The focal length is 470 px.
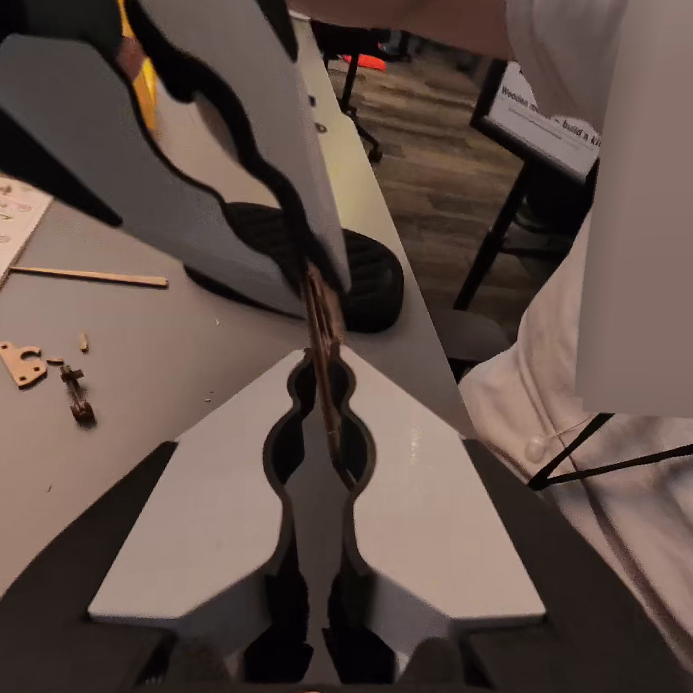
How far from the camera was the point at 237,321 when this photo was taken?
1.169ft

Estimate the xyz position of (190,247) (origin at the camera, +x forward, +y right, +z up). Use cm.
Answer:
(13.2, -4.3, 2.6)

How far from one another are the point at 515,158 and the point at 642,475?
315.9cm

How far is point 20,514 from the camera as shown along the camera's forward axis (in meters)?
0.216

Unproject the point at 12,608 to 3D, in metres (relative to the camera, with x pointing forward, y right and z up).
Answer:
(0.060, -0.046, -0.037)

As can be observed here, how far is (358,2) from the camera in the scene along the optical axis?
30.0 cm

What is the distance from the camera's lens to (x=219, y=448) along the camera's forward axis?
9.1cm

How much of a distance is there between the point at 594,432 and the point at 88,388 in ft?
1.067

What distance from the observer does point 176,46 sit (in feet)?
0.394

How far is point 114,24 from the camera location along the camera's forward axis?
0.138 m

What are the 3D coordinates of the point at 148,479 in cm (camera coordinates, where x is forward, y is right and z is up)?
(8.3, -3.6, -2.5)

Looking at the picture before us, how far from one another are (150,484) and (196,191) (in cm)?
8.1

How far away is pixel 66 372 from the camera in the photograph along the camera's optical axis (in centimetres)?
26.5

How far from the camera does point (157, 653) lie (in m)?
0.056

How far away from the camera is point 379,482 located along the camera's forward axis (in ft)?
0.276
